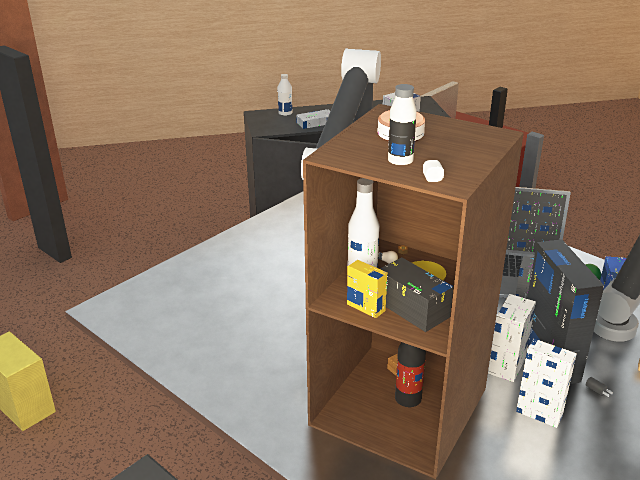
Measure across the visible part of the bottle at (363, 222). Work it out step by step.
Physical span ≈ 5.5 cm
Edge pixels: (349, 222), (378, 223)
Apparent span = √((378 − 349)² + (223 − 222)²) = 29 px
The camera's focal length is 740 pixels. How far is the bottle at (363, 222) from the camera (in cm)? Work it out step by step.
Depth = focal length × physical span ÷ apparent span = 740 × 5.5 ÷ 29 = 140.3 cm
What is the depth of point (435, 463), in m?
1.464
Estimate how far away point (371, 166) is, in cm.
125.6
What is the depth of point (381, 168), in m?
1.250
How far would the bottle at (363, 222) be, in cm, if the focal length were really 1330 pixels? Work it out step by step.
Depth = focal length × physical span ÷ apparent span = 1330 × 5.5 ÷ 29 = 252.2 cm
